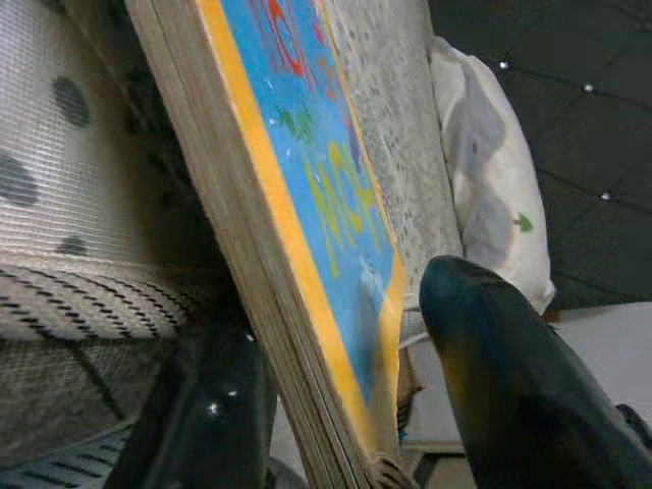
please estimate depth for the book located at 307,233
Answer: 8.0 cm
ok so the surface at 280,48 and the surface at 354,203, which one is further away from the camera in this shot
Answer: the surface at 354,203
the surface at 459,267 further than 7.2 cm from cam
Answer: yes
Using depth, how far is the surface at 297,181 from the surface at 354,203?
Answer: 4.2 cm
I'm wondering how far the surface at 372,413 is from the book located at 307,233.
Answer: 4.0 cm
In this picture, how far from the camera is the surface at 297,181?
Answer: 8.4 cm
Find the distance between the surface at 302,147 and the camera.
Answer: 9.4 cm
